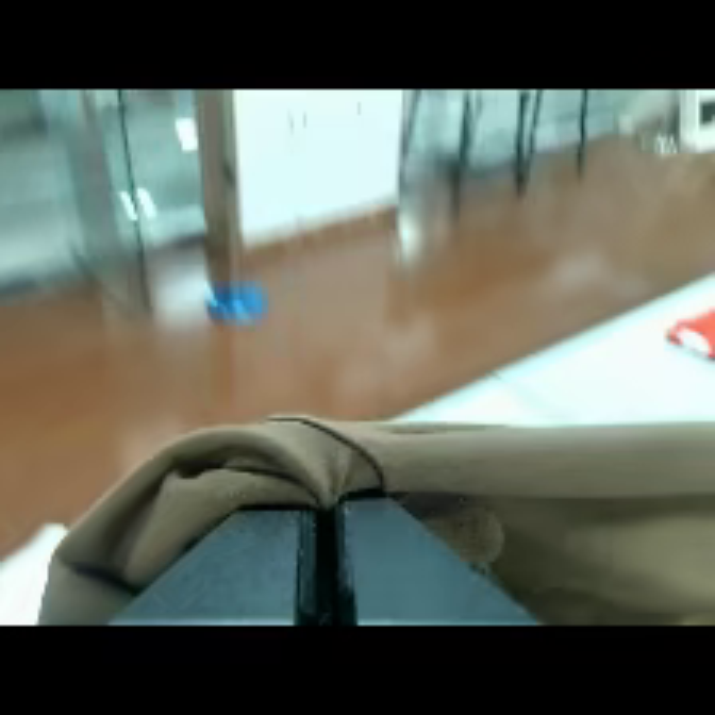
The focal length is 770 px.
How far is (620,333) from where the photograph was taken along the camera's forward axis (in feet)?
4.399

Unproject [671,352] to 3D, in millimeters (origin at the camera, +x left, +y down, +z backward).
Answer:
(-571, -29, -1294)

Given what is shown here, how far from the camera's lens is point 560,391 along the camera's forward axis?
3.914ft

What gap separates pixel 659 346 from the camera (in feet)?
4.300

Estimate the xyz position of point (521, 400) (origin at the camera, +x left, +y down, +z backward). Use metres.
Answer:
(-0.287, 0.047, -1.169)

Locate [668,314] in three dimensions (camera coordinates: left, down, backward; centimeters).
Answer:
(-61.2, -10.2, -139.9)

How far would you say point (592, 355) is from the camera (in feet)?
4.200

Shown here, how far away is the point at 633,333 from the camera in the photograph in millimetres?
1342

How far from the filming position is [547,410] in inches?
45.31

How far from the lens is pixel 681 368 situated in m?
1.253

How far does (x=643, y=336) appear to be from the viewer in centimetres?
133.5

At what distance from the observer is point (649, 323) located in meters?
1.371

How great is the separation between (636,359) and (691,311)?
0.746 feet
